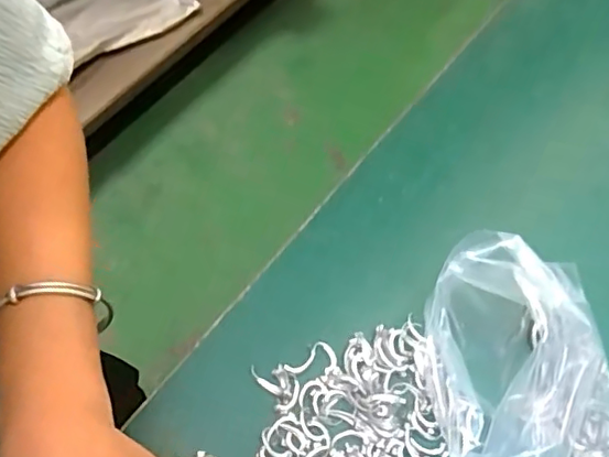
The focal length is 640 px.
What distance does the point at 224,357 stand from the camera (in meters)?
0.347

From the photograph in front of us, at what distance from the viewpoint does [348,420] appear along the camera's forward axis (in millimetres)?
333

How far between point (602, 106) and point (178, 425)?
1.134 feet

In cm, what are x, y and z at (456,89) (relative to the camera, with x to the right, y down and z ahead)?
(10.2, -9.2, 45.0)

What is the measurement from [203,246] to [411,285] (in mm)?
926

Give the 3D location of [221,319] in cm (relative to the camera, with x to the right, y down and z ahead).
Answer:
(-4.8, 5.3, 36.0)

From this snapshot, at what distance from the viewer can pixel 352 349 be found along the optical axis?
1.151 ft

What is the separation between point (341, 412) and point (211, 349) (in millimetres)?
79

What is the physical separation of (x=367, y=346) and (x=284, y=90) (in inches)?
42.69

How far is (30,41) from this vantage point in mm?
321

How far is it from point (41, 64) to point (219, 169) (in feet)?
3.208

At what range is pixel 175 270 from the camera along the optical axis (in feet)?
4.081

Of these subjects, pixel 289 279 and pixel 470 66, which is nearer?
pixel 289 279

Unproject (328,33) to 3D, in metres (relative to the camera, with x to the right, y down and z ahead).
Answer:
(0.049, -0.415, 1.429)

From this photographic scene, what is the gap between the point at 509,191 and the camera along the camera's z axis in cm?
41.0

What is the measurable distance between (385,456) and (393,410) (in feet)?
0.080

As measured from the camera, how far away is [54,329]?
30.2 cm

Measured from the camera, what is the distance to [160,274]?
4.058ft

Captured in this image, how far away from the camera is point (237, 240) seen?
1.270 metres
